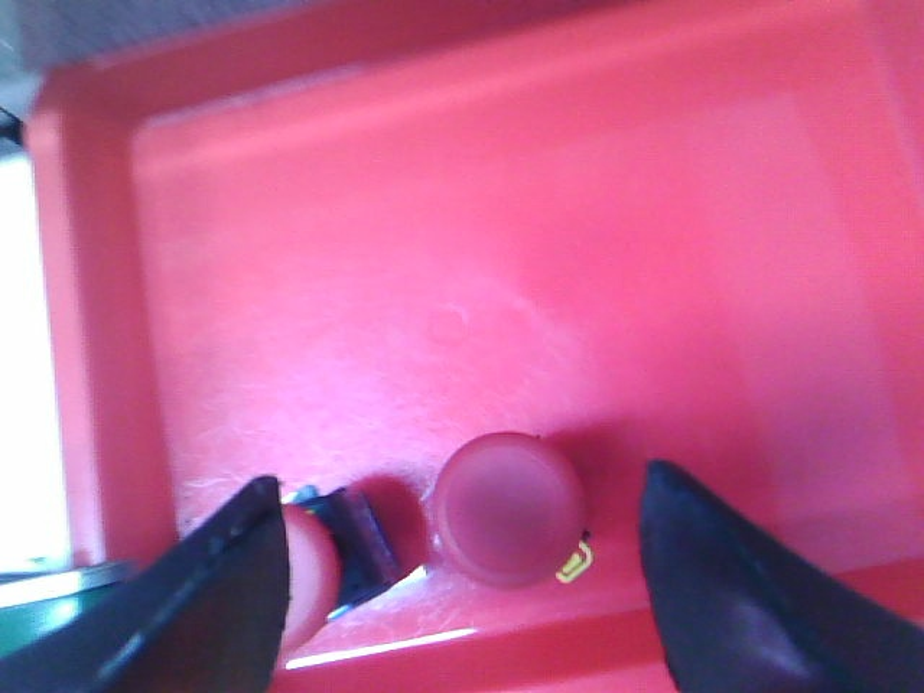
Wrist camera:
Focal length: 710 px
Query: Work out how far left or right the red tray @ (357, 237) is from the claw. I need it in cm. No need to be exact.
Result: 4 cm left
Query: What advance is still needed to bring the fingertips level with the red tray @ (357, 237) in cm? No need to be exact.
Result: 17 cm
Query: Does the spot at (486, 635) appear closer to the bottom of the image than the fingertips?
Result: yes
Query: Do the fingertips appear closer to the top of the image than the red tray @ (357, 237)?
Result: no
